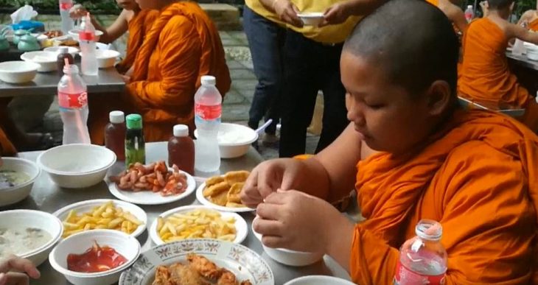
Say the depth of the water bottle at [207, 125].
A) 3.2 m B) 2.0 m
Answer: B)
What is the depth value of the white paper plate at [183, 209]?
A) 2.9 m B) 4.8 m C) 8.2 m D) 1.7 m
Answer: D)
Camera-to-surface at [177, 152] range?
A) 3.9 m B) 1.9 m
Answer: B)
What depth does the camera see the surface at [43, 64] at?
A) 1.3 m B) 3.8 m C) 1.9 m D) 2.7 m
Answer: D)
what is distance of the surface at [44, 188] to the camera
A) 1.8 m B) 3.2 m
Answer: A)
What depth would a depth sensor at the camera report for the surface at [443, 169]?
A) 1.5 m B) 0.9 m
Answer: A)
Using depth, how far is the water bottle at [207, 125] from the white paper plate at [183, 209]? Round it.
Answer: 0.3 m
